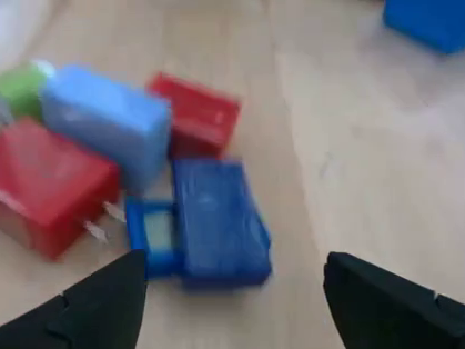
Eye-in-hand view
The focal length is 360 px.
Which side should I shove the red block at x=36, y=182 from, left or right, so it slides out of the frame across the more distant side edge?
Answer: left
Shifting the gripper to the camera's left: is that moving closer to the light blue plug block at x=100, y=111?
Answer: yes
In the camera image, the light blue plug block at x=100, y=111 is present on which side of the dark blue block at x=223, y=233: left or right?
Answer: left
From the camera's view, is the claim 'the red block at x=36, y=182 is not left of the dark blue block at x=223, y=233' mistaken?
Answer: yes
